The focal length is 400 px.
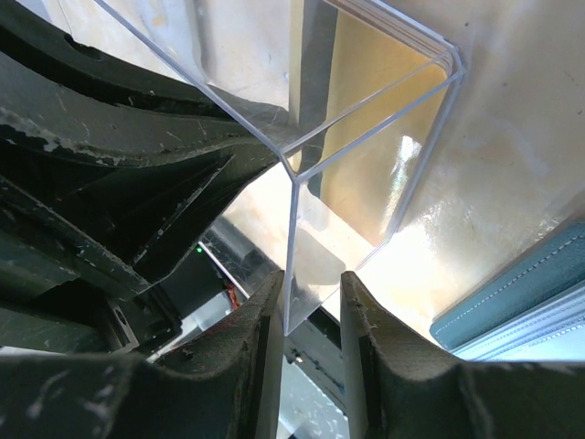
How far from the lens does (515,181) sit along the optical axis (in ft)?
0.350

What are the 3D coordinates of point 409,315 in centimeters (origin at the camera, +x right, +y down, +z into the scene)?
(5.8, 4.8, 19.3)

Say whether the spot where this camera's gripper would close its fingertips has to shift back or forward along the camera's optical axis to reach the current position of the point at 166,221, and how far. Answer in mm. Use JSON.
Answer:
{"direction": "back", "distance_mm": 19}

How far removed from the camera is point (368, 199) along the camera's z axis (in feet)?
0.498

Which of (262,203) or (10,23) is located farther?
(262,203)

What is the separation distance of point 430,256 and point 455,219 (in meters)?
0.026

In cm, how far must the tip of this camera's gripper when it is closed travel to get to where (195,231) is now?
4.8

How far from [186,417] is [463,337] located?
0.136 m

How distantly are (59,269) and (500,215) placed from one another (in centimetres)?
12.0

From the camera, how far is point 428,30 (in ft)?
0.339

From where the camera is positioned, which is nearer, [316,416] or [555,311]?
[555,311]

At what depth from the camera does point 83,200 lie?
11.1 centimetres

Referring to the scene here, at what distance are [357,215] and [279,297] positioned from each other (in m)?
0.058

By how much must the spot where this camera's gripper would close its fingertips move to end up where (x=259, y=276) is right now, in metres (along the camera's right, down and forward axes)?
(-0.037, 0.029, 0.203)

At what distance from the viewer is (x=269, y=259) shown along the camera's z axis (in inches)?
12.44

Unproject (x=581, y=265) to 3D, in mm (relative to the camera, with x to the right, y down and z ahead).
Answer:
(76, 12, 97)

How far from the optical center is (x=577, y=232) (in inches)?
3.76

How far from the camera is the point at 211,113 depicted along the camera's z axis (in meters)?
0.131

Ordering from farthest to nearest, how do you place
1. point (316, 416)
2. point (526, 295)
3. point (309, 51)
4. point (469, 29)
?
1. point (316, 416)
2. point (309, 51)
3. point (526, 295)
4. point (469, 29)

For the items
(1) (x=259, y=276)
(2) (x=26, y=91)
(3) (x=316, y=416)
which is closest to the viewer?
(2) (x=26, y=91)

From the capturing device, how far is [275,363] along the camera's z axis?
4.20 inches

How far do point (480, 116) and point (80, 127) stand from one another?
97 mm

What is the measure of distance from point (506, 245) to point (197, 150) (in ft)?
0.326

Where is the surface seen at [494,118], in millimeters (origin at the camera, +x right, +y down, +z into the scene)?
(54, -27, 102)

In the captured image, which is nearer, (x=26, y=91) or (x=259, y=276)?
(x=26, y=91)

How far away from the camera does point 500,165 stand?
4.26 inches

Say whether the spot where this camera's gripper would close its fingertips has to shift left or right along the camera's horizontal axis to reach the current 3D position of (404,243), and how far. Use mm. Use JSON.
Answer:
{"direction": "right", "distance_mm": 39}
